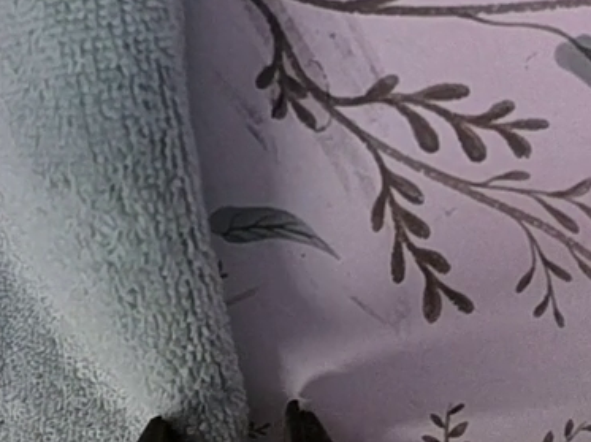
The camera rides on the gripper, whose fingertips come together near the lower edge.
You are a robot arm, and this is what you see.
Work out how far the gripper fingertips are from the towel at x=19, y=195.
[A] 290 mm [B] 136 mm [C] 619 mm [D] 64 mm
D

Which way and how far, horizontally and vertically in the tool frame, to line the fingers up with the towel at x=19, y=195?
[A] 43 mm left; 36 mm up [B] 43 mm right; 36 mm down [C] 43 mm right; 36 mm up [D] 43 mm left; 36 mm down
A

